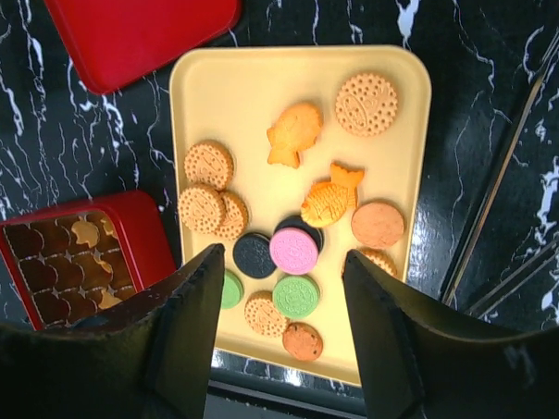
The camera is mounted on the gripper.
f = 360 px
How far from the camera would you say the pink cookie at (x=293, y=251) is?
32.4 centimetres

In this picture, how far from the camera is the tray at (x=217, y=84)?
31.9 centimetres

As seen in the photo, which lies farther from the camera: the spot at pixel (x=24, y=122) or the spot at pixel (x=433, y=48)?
the spot at pixel (x=24, y=122)

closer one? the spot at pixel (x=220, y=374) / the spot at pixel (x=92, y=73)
the spot at pixel (x=92, y=73)

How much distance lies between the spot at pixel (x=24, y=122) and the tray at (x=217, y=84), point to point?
26.0 centimetres

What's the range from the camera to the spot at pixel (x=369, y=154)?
29.2 centimetres

